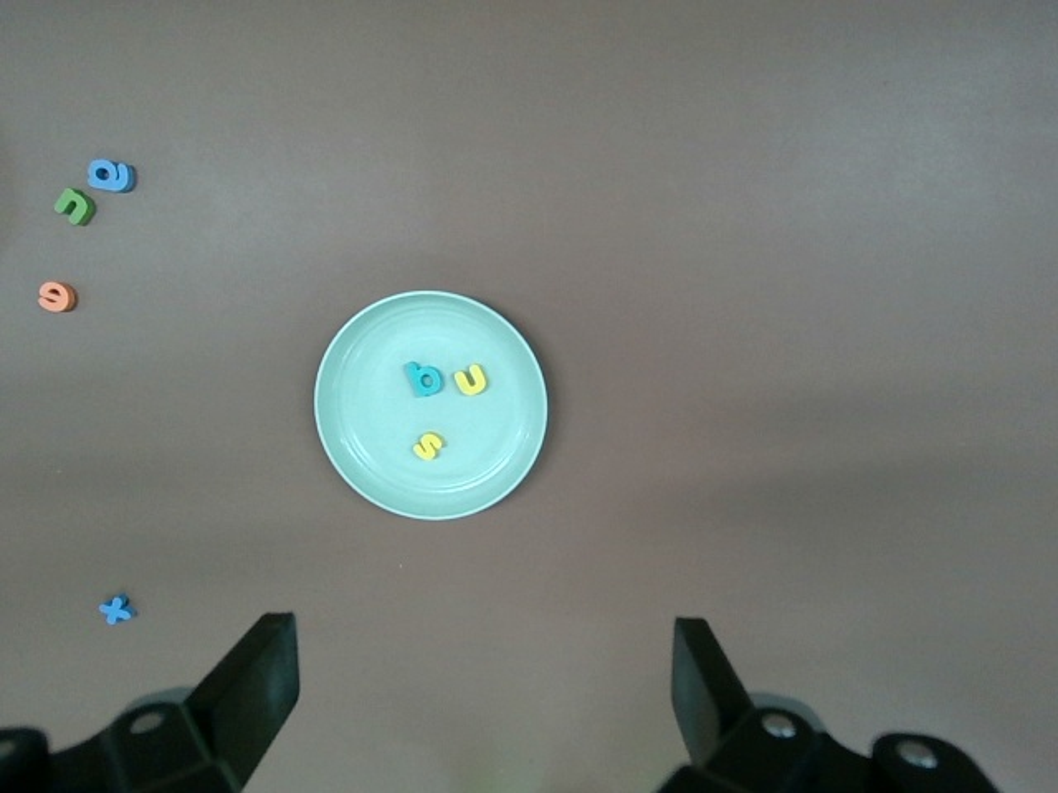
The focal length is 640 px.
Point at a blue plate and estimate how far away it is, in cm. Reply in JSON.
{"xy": [381, 412], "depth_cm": 56.3}
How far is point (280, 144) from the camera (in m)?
0.528
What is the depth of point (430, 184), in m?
0.531
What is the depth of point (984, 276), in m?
0.536
